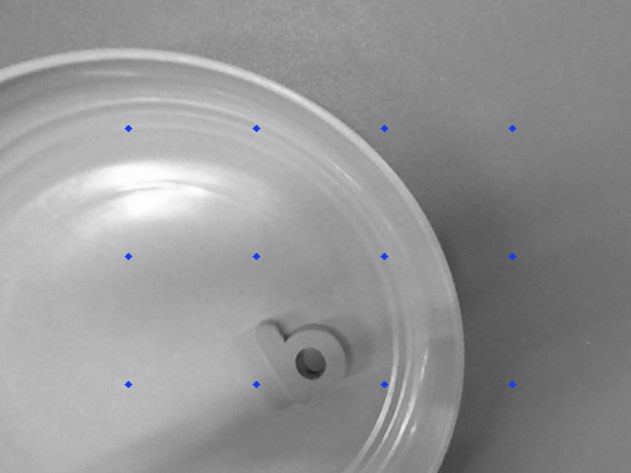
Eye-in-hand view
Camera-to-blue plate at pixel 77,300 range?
21.1 cm.

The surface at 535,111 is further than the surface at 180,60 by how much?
2.9 cm.

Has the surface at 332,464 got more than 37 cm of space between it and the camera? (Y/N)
N.

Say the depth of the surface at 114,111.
19.7 cm.

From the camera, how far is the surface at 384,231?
19.8 cm.

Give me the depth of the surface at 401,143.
20.9 cm.

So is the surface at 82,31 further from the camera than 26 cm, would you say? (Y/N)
N.

